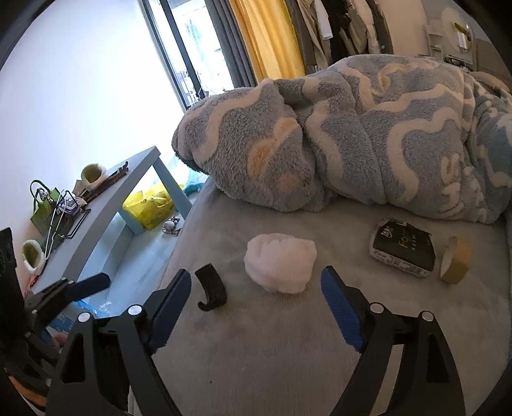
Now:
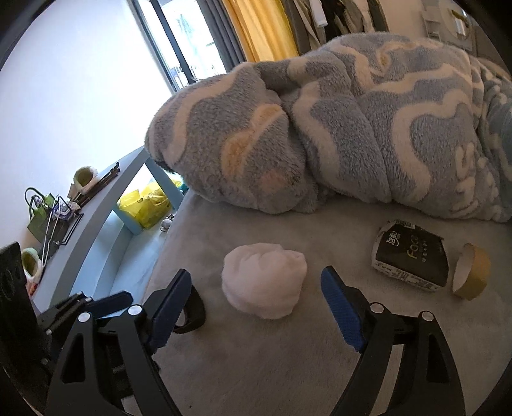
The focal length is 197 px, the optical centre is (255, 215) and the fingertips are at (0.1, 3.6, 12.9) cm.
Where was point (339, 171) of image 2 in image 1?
[342, 176]
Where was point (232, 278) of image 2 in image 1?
[255, 259]
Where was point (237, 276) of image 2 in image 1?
[259, 257]
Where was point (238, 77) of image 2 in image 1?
[263, 93]
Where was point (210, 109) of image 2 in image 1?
[240, 118]
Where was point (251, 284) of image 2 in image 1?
[272, 263]
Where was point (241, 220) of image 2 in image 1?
[256, 217]
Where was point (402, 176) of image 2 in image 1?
[394, 180]
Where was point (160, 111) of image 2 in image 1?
[189, 115]
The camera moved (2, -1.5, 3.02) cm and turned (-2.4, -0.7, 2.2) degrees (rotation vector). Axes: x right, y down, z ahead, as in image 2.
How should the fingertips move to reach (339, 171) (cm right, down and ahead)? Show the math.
Match in image 1: (342, 176)
Lens distortion: small
Corrected for the turn = (342, 176) rotated by (2.4, 0.7, -2.2) degrees = (344, 164)
Shift in y = 164 - 171 = -7 px, too small to triangulate
Estimated depth ~ 15.4 cm
Right of the camera ~ 7.1 cm
Down from the camera ~ -3.8 cm
Offset = (right, down, depth) - fingertips = (7.1, -3.8, 15.4) - (0.1, 3.6, 12.9) = (7.0, -7.4, 2.5) cm
Between the fingers? no
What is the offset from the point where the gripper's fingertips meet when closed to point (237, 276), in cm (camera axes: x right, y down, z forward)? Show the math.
Match in image 1: (259, 257)
Lens distortion: small
Corrected for the turn = (259, 257) rotated by (2.4, 0.7, -2.2) degrees = (263, 248)
Shift in y = 248 - 276 = -28 px
Pixels from centre = 248 - 215 = 33 px
Depth = (focal length * move down - pixels from centre * move ahead) / shift = (197 * (-1.5) - 33 * 3.02) / (-28) = (-295.5 - 99.66) / (-28) = -395.16 / (-28) = 14.1 cm
Right of the camera ~ -1.4 cm
Down from the camera ~ 4.5 cm
Offset = (right, down, depth) - fingertips = (-1.4, 4.5, 14.1) - (0.1, 3.6, 12.9) = (-1.5, 0.9, 1.2) cm
Between the fingers? maybe
